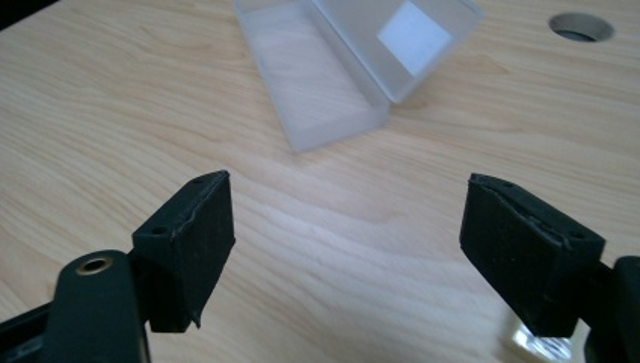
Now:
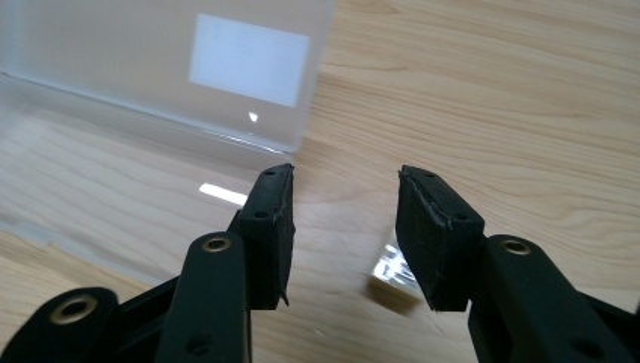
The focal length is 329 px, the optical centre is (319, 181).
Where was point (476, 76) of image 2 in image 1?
[597, 140]
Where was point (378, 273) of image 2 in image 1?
[520, 341]
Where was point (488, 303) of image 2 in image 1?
on the gripper
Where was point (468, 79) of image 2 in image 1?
[589, 143]
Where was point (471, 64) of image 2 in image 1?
[591, 127]
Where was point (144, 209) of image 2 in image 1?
[289, 254]
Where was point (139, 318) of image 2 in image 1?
on the gripper
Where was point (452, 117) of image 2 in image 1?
[575, 182]
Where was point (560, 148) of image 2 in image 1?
out of view
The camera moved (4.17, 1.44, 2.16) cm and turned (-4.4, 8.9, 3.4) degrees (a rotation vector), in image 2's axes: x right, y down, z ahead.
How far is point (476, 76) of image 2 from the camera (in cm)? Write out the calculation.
In image 1: (597, 140)
Lens distortion: small
Without the rotation = (597, 140) rotated by (4.4, -8.9, -3.4) degrees = (519, 106)
Shift in x = 519 − 476 = 43 px
Pixels from centre = 519 − 319 = 200 px
Depth = (focal length × move right − pixels from centre × move ahead) / shift = (329 × 4.17 − 200 × 2.16) / 43 = (1371.93 − 432) / 43 = 939.93 / 43 = 21.9 cm
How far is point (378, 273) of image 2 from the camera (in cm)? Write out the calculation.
In image 1: (520, 341)
Lens distortion: small
Without the rotation = (520, 341) rotated by (4.4, -8.9, -3.4) degrees = (458, 291)
Shift in x = 458 − 378 = 80 px
Pixels from centre = 458 − 319 = 139 px
Depth = (focal length × move right − pixels from centre × move ahead) / shift = (329 × 4.17 − 139 × 2.16) / 80 = (1371.93 − 300.24) / 80 = 1071.69 / 80 = 13.4 cm
